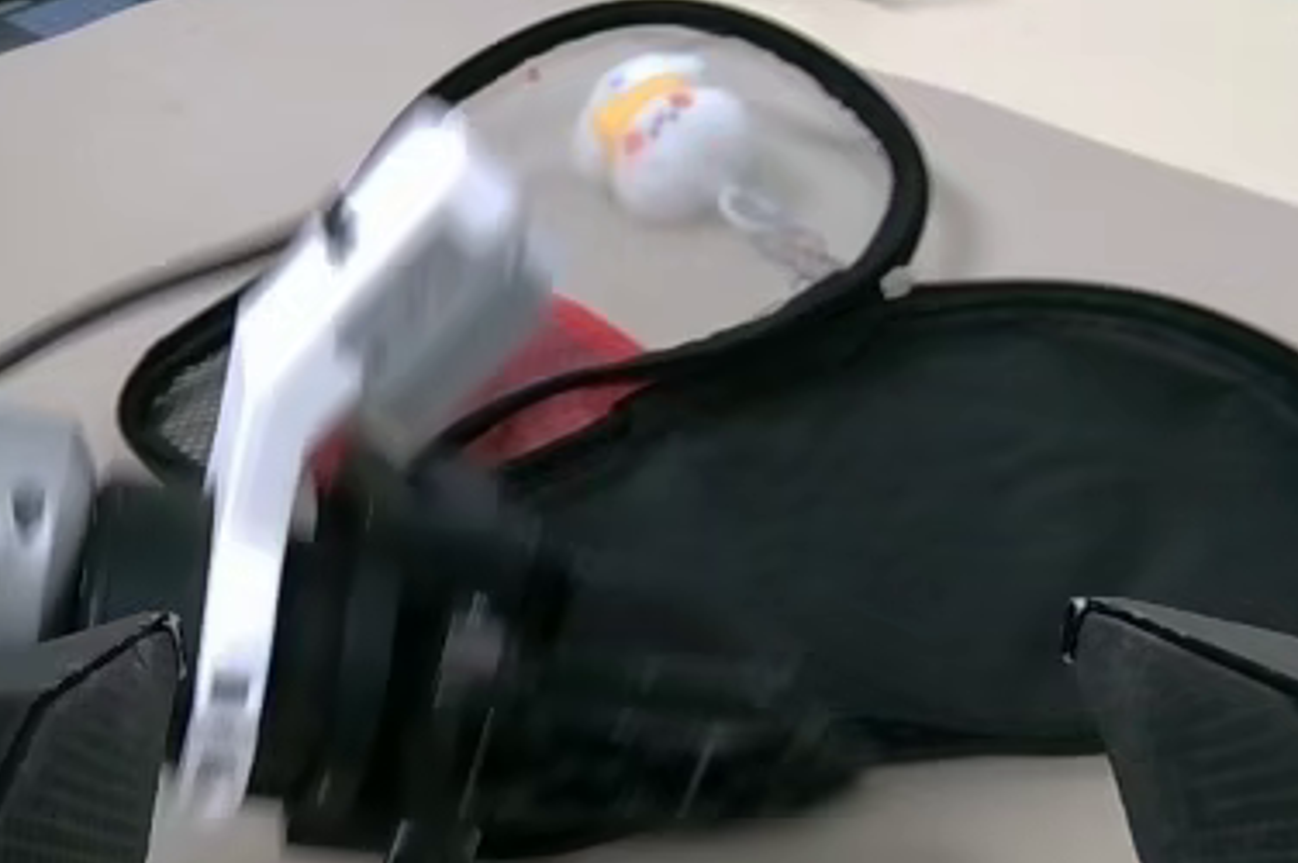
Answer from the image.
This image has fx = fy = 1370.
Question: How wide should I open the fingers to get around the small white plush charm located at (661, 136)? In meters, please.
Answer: 0.061 meters

